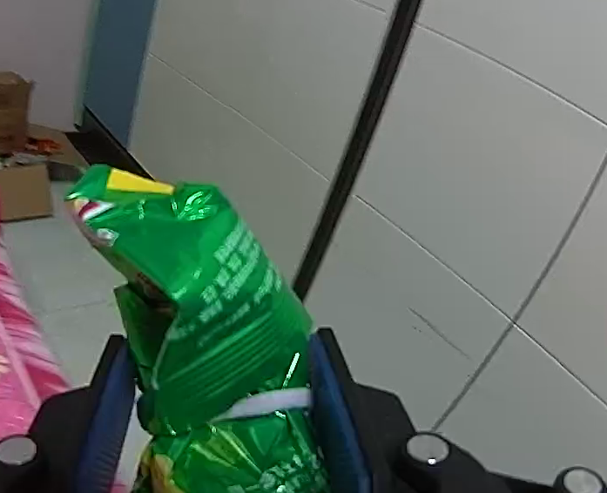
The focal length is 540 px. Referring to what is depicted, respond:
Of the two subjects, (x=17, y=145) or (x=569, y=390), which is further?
(x=17, y=145)

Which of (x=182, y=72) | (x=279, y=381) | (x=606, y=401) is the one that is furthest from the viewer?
(x=182, y=72)

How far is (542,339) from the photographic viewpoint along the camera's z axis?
0.724m

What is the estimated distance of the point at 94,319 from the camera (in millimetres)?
1186

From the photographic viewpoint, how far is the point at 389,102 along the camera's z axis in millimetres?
848

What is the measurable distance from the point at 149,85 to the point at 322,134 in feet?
2.102

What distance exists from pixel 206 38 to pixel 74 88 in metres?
0.756

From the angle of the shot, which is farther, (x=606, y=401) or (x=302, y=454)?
(x=606, y=401)

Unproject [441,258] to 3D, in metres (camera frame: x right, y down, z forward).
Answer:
(0.220, 0.020, 0.836)

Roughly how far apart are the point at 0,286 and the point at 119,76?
3.944 ft

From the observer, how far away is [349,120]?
913 millimetres

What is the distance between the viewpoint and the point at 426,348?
2.884ft

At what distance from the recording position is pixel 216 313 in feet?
0.330

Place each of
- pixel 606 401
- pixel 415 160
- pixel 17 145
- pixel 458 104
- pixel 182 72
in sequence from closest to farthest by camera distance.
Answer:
pixel 606 401 → pixel 458 104 → pixel 415 160 → pixel 182 72 → pixel 17 145

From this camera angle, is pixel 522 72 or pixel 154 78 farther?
pixel 154 78

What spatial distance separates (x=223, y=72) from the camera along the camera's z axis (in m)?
1.126

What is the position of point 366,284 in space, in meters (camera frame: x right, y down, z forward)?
(0.113, 0.068, 0.954)

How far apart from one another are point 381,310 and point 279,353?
846 mm

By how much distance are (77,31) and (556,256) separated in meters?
1.550

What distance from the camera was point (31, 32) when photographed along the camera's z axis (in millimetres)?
1429

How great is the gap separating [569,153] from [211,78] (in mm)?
807

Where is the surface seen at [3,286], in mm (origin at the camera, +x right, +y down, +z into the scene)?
(-273, 40, 435)

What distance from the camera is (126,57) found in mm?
1420
